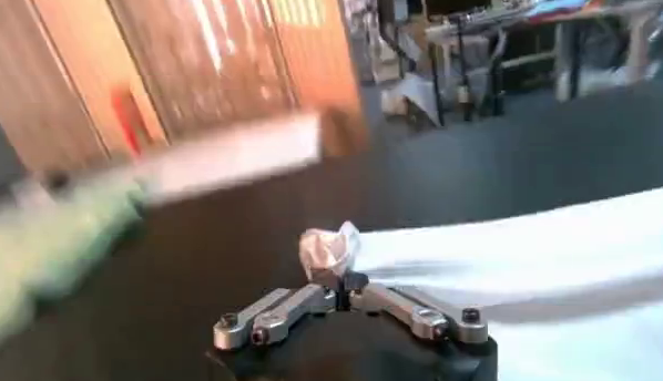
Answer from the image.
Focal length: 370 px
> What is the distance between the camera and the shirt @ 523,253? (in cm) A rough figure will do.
30 centimeters.
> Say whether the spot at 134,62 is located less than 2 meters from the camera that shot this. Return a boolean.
True
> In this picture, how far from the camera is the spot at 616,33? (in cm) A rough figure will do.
269 centimeters.
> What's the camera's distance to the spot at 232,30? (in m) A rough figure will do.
1.25 meters.
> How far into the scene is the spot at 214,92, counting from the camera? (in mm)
1315 millimeters.
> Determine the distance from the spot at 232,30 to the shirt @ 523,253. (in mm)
1229 millimeters.
